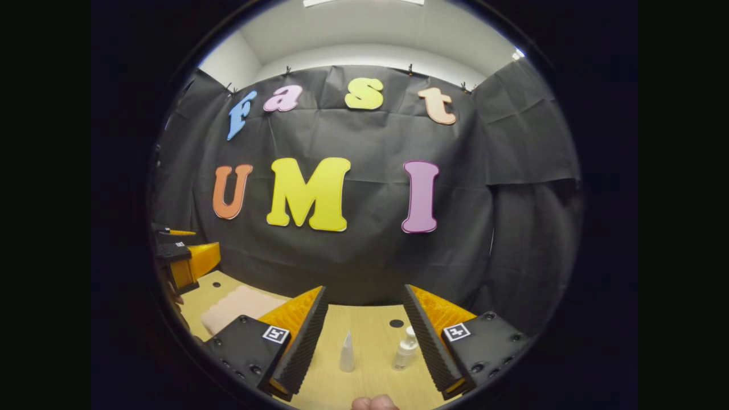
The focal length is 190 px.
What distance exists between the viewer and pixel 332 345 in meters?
0.475

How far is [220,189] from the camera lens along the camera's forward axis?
30.37 inches

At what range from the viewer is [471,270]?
812 mm

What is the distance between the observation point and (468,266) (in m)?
0.799

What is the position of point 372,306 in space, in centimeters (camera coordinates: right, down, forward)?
(5.6, 44.0, 78.3)

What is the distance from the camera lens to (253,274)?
780mm

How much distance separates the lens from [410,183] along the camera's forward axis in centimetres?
70.9

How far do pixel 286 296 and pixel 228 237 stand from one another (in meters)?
0.458

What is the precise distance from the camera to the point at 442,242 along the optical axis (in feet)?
2.539

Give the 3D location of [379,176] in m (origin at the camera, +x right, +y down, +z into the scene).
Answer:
(0.072, -0.205, 0.708)

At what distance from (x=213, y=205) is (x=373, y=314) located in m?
1.012

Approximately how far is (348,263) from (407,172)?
0.476m

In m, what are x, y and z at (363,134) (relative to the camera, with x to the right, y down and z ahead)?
(0.013, -0.422, 0.715)

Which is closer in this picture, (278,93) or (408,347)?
(408,347)

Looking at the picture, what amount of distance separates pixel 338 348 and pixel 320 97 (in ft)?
3.838

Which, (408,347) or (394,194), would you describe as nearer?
(408,347)

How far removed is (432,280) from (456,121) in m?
0.907

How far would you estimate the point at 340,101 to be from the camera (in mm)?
699

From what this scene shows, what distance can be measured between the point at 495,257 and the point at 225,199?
1.456 metres

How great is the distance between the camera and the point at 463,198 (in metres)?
0.783
